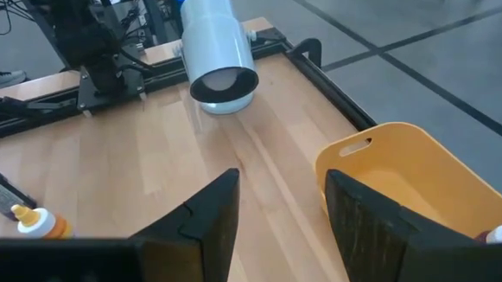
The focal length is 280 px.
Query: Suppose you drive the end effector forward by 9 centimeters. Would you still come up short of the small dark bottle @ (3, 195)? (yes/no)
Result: Yes
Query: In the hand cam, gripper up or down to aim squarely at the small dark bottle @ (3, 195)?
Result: Down.
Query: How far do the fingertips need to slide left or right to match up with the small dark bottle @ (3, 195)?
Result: Estimate: 33.8 centimeters to the left.
